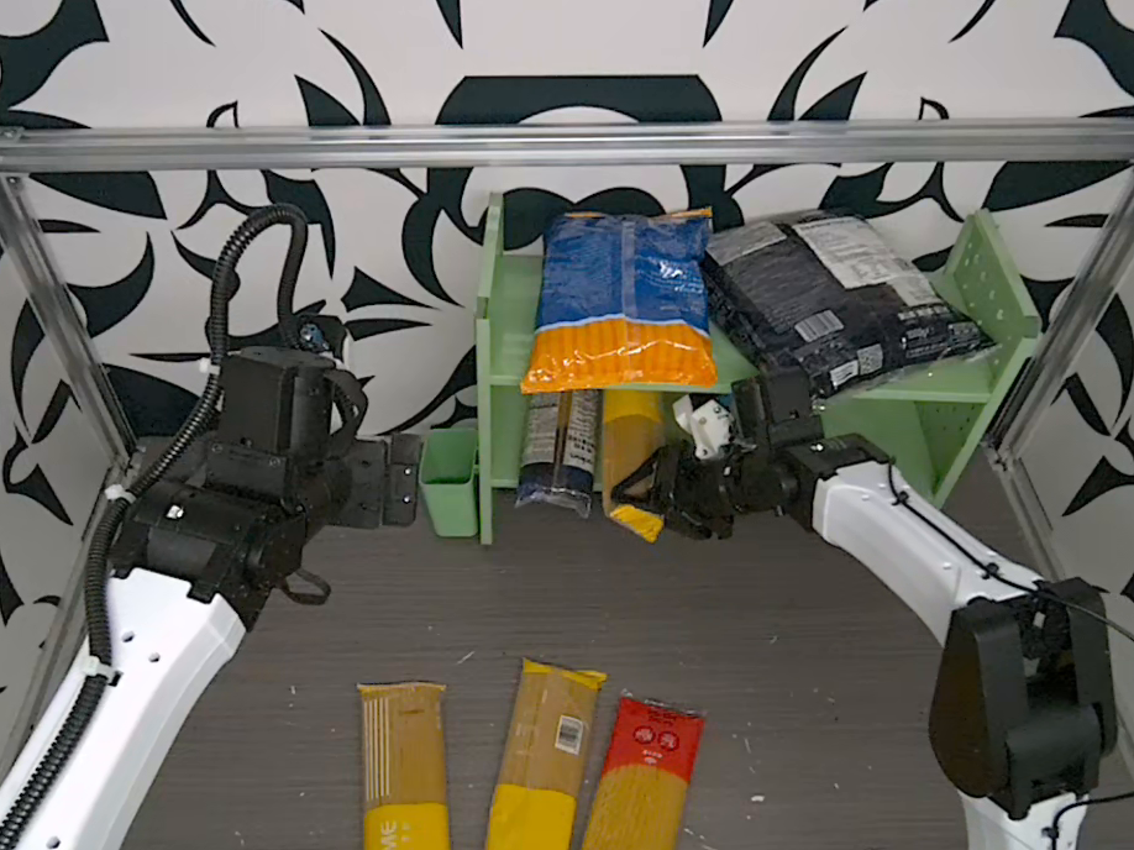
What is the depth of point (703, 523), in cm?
89.7
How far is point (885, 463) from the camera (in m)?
0.718
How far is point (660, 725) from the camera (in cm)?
94.4
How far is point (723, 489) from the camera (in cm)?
85.1
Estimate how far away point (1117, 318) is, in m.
1.063
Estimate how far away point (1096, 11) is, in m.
0.873
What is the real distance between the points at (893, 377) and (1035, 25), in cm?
36.3
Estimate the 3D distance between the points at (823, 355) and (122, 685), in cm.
65.8
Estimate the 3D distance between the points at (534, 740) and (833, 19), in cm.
74.6
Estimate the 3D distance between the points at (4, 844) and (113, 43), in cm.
79.1
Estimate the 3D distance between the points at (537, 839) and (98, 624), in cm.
52.4
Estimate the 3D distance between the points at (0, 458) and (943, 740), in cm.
95.6
